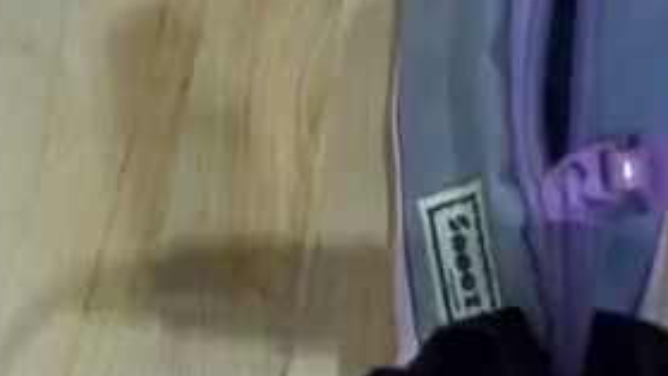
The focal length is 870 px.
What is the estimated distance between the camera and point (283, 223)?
0.28 meters

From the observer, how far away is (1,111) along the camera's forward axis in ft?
0.96

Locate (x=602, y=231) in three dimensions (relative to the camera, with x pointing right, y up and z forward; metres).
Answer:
(0.057, -0.009, 0.185)

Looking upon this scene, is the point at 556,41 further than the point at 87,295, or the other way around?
the point at 87,295

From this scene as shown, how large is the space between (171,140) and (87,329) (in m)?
0.07

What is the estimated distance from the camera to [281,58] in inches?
11.58

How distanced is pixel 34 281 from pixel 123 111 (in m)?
0.06

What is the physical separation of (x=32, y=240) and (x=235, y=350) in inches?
2.98

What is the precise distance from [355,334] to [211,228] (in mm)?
57

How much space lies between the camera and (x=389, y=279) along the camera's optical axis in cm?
27.5

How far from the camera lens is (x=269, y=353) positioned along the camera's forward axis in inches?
10.65

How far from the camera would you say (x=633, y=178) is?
0.18m

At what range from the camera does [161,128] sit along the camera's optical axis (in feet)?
0.95

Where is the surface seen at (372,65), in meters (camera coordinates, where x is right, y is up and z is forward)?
(0.013, 0.040, 0.292)

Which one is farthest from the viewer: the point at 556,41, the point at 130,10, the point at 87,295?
the point at 130,10

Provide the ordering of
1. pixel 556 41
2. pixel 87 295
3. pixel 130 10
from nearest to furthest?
pixel 556 41
pixel 87 295
pixel 130 10

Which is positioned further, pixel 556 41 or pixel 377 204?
pixel 377 204

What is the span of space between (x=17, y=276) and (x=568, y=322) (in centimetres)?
18.1

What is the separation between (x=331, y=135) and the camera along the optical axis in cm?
28.7

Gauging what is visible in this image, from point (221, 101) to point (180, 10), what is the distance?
3.5 cm

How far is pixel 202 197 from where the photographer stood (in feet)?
0.93

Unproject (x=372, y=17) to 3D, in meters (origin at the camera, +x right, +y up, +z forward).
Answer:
(0.013, 0.056, 0.297)
